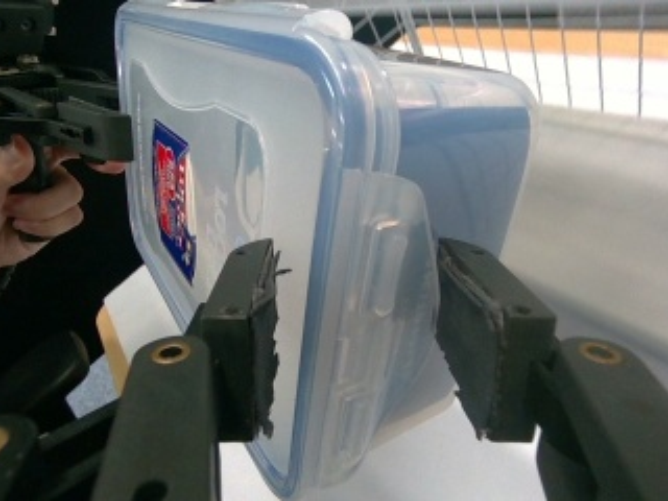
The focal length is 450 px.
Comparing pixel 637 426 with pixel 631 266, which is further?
pixel 631 266

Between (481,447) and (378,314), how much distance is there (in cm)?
19.2

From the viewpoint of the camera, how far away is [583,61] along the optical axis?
41.4 centimetres

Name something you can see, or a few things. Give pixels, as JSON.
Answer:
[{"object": "container", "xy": [220, 126]}]

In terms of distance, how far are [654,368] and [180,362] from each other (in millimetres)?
262

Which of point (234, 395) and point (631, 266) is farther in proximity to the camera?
point (631, 266)

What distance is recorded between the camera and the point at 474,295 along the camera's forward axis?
8.3 centimetres

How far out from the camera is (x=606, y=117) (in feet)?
1.130

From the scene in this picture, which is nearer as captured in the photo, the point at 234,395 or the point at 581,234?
the point at 234,395

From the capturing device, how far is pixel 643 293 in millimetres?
252

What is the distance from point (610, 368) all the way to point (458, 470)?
0.697 feet

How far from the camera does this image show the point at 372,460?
275 mm

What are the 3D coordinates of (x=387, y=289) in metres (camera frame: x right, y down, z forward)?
(0.011, 0.008, 0.100)

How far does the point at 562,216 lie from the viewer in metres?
0.308

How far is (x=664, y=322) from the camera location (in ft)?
0.782

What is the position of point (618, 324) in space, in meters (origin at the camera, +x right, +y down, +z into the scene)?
(0.153, 0.040, 0.248)

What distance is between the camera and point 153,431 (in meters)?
0.052

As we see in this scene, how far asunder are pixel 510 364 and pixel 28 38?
0.306 metres
